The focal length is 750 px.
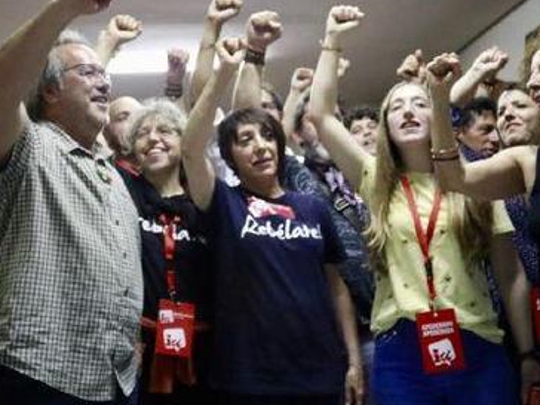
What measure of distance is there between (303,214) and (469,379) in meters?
0.67

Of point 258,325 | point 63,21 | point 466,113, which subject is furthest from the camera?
point 466,113

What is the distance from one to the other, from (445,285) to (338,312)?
0.37 m

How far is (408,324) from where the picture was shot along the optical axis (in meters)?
2.07

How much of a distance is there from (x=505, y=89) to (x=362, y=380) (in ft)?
4.43

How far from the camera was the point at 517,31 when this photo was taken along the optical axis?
5.88 meters

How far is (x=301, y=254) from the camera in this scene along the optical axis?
2166 mm

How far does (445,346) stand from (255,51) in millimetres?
1135

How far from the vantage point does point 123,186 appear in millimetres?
1977

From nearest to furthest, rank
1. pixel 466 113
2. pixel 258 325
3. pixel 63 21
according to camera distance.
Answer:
1. pixel 63 21
2. pixel 258 325
3. pixel 466 113

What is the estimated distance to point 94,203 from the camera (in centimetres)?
175

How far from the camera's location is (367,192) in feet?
7.69

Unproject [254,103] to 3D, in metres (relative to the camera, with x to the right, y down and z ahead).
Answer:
(-0.05, -0.34, 2.57)

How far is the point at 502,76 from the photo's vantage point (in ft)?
21.2

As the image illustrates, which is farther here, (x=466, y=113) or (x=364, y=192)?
(x=466, y=113)

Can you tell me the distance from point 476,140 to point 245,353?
1611 mm

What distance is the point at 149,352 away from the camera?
2.12 m

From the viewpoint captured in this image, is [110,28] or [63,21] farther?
[110,28]

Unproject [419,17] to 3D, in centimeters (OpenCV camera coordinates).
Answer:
(119, -149, 599)

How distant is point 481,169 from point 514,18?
4.40m

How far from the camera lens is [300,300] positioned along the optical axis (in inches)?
81.8

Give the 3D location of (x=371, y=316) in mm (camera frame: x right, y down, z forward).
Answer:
(317, 355, 2341)

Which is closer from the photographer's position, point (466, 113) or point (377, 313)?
point (377, 313)
